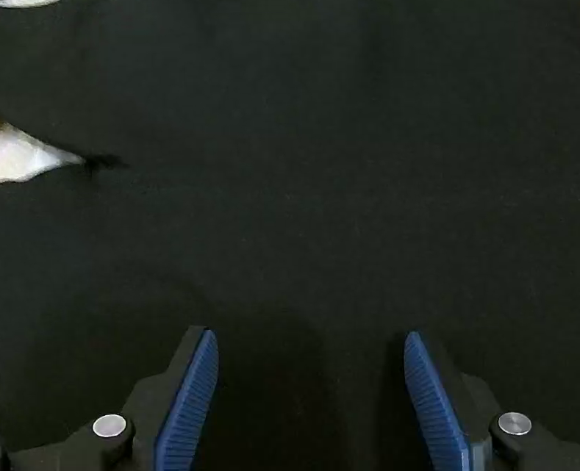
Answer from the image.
I'd like the distance from the camera to the point @ x=348, y=142.
Answer:
0.169m
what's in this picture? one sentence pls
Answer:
A wrist-camera view of a plain black surface, with two gripper fingers with blue ridged pads at the bottom and a white, pointed shape with a dark tip at the left edge.
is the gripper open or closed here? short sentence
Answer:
The gripper is open.
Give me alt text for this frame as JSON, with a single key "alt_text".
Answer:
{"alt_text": "Two blue-padded gripper fingers over a plain black surface, with a white pointed shape partly in view at the left"}
